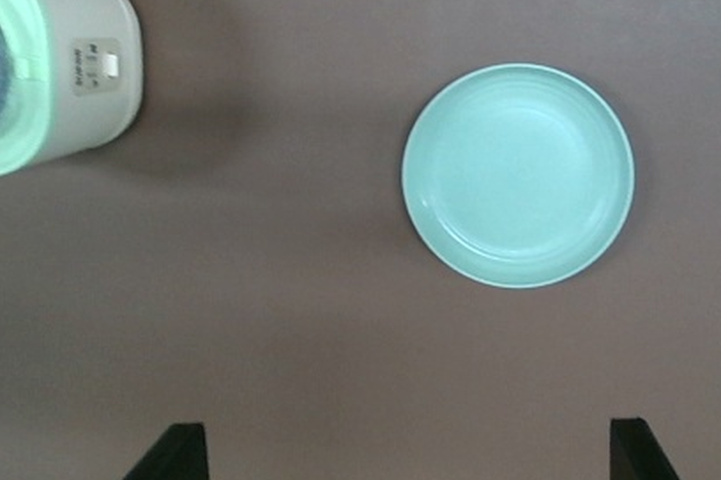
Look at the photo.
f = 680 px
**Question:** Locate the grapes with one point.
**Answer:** not found

**Question:** how far ahead along the gripper direction is the rice cooker
I need it in m. Just the number.
**Answer:** 0.308

